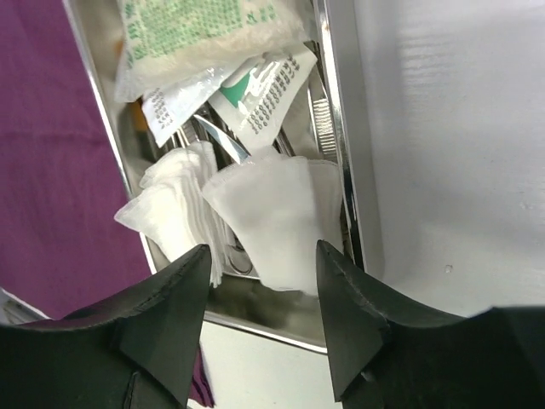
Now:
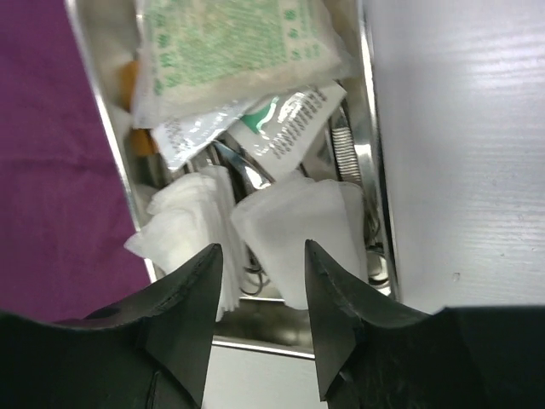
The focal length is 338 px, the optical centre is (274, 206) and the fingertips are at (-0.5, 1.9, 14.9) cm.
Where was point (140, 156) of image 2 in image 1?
[140, 131]
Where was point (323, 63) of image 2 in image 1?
[280, 26]
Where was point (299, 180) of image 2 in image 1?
[273, 156]
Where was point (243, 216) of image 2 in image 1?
[214, 191]
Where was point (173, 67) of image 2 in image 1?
[139, 38]
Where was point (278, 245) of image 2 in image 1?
[250, 223]
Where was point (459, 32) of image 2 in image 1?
out of view
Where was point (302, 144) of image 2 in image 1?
[277, 118]
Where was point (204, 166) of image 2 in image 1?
[192, 142]
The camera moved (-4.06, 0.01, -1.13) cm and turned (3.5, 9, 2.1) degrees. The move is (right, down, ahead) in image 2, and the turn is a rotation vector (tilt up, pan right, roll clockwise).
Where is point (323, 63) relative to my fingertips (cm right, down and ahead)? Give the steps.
Same point in image 1: (280, 26)
Lens distortion: small
Without the rotation = (280, 26) rotated by (-3.5, -9, -2.1) degrees = (221, 51)
Disparity in x = 221 - 323 = -102 px
Pixels from centre = 221 - 274 = -53 px
Depth = (focal length * move right - pixels from centre * move ahead) / disparity = (338 * (-4.06) - (-53) * (-1.13)) / (-102) = (-1372.28 - 59.89) / (-102) = -1432.17 / (-102) = 14.0 cm
Right of the camera = (x - centre x) * depth / focal length = (323 - 274) * 14.0 / 338 = 2.0 cm
Down from the camera = (y - centre y) * depth / focal length = (63 - 206) * 14.0 / 338 = -5.9 cm
From the fingertips = (right, down, depth) - fingertips = (2.0, -5.9, 14.0) - (-0.5, 1.9, 14.9) = (2.5, -7.8, -0.9) cm
Is that point where the fingertips would close? no
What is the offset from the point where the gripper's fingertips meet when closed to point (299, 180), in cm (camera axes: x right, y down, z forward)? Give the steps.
Same point in image 1: (273, 156)
Lens distortion: small
Without the rotation = (273, 156) rotated by (-3.5, -9, -2.1) degrees = (218, 178)
Disparity in x = 218 - 299 = -81 px
Pixels from centre = 218 - 274 = -56 px
Depth = (focal length * move right - pixels from centre * move ahead) / disparity = (338 * (-4.06) - (-56) * (-1.13)) / (-81) = (-1372.28 - 63.28) / (-81) = -1435.56 / (-81) = 17.7 cm
Right of the camera = (x - centre x) * depth / focal length = (299 - 274) * 17.7 / 338 = 1.3 cm
Down from the camera = (y - centre y) * depth / focal length = (180 - 206) * 17.7 / 338 = -1.4 cm
From the fingertips = (right, down, depth) - fingertips = (1.3, -1.4, 17.7) - (-0.5, 1.9, 14.9) = (1.8, -3.3, 2.8) cm
Is that point where the fingertips would close? no
